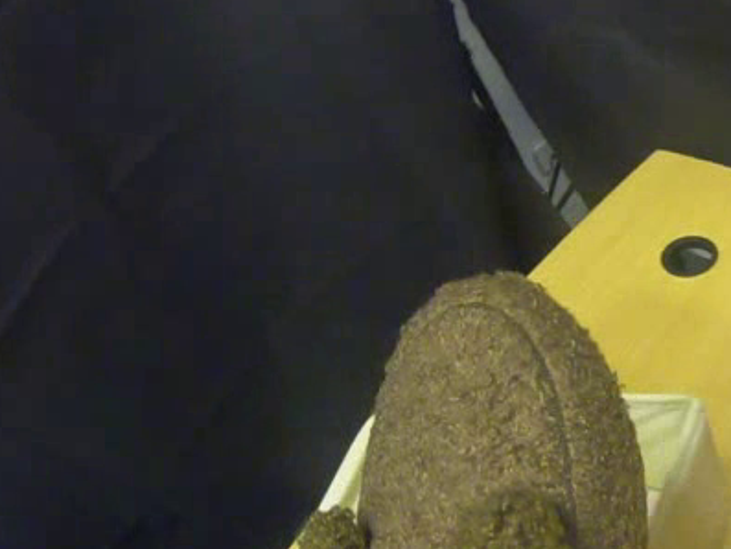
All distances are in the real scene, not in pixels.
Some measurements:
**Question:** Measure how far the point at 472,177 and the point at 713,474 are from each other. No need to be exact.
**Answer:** 72 centimeters

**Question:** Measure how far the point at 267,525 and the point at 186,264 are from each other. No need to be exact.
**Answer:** 54 centimeters

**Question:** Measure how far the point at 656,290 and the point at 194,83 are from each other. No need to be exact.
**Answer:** 59 centimeters

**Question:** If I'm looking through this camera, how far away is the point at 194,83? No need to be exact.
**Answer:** 69 centimeters

